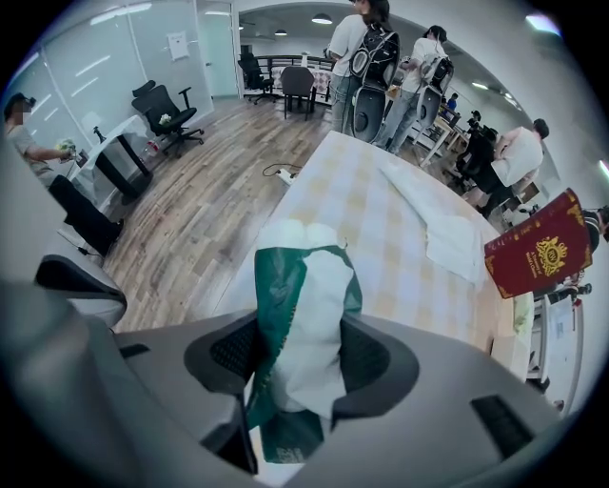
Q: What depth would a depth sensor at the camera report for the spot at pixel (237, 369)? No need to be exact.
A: About 67 millimetres from the camera.
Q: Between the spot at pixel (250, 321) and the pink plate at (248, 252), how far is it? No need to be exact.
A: I don't see the pink plate anywhere in the frame.
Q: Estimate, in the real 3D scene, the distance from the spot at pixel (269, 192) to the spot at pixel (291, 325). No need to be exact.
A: It's about 1217 millimetres.
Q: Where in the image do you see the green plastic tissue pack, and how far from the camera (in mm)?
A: (299, 314), 79 millimetres
